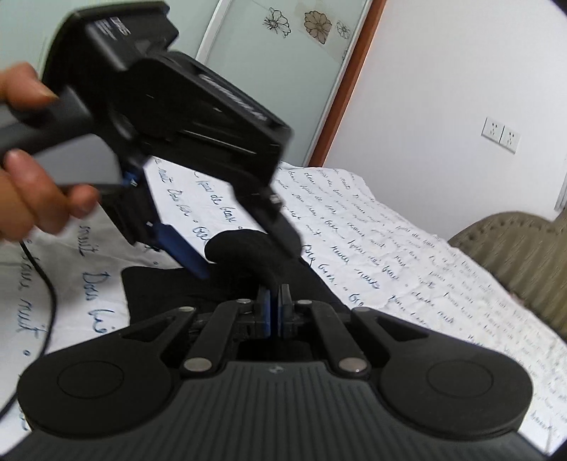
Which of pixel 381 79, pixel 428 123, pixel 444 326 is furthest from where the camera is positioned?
pixel 381 79

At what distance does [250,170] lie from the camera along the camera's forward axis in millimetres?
128

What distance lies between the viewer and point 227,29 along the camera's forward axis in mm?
681

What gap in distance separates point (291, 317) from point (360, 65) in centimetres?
140.1

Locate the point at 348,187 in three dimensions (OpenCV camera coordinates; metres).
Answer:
(0.216, -0.111, 0.758)

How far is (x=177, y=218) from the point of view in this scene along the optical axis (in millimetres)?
304

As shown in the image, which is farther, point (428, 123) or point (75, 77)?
point (428, 123)

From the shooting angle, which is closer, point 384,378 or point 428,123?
point 384,378

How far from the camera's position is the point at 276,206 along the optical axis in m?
0.141

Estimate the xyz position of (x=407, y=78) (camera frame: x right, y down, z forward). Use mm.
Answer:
(623, -690, 997)

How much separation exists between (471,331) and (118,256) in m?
0.478

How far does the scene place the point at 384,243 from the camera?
1.635 feet

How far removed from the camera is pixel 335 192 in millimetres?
697

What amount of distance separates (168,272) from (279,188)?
1.200 ft

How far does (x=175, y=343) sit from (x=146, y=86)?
103mm

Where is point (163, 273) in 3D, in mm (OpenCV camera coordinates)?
(-94, 41, 205)

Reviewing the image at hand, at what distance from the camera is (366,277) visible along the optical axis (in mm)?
355

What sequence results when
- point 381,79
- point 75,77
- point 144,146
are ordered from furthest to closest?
point 381,79
point 144,146
point 75,77

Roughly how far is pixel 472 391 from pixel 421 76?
1.327m

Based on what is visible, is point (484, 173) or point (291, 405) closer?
point (291, 405)

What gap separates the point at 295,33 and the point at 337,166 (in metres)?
0.687

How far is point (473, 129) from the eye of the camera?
0.828 meters

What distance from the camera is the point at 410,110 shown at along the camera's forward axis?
1012 mm
